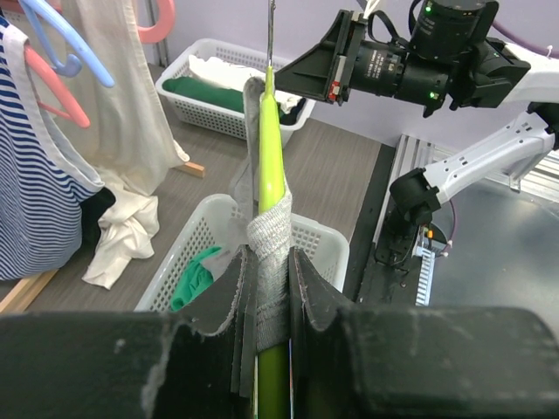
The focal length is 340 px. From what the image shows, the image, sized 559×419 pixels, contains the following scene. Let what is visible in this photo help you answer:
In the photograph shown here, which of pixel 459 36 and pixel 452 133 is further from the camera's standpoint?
pixel 452 133

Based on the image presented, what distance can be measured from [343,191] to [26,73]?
24.36 inches

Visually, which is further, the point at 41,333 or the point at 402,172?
the point at 402,172

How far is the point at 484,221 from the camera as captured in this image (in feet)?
2.516

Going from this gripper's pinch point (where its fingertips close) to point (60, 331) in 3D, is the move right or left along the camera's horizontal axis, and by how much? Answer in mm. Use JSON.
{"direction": "left", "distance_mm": 18}

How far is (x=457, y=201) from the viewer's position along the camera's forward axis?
0.793 m

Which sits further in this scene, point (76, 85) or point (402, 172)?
point (402, 172)

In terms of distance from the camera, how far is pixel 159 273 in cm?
49.7

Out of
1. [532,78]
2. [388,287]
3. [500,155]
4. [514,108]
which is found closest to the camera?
[532,78]

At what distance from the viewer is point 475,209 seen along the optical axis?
2.577 ft

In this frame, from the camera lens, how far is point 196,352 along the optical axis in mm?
45

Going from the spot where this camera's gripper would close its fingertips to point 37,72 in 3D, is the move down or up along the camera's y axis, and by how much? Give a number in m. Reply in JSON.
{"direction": "up", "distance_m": 0.124}

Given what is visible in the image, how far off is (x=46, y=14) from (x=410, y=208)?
21.98 inches

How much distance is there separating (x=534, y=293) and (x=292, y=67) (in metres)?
0.645

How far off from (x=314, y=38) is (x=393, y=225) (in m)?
0.485

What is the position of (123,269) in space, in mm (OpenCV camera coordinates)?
(-276, 102, 600)

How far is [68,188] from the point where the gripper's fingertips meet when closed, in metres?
0.312

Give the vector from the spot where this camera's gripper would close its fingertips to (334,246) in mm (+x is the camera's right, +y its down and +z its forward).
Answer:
(93, 41, 425)

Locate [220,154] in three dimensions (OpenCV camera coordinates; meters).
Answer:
(-0.139, -0.133, 0.798)

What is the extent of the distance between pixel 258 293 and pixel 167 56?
1.056 metres

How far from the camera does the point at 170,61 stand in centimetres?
101.3

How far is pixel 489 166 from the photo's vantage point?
563 mm

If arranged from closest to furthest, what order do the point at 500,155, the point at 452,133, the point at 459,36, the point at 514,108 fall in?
1. the point at 459,36
2. the point at 500,155
3. the point at 514,108
4. the point at 452,133

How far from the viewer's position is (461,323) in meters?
0.034

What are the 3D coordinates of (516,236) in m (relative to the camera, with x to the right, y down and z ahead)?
(0.524, 0.055, 0.752)

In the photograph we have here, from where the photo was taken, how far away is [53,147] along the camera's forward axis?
0.319 m

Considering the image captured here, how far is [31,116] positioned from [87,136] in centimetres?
24.8
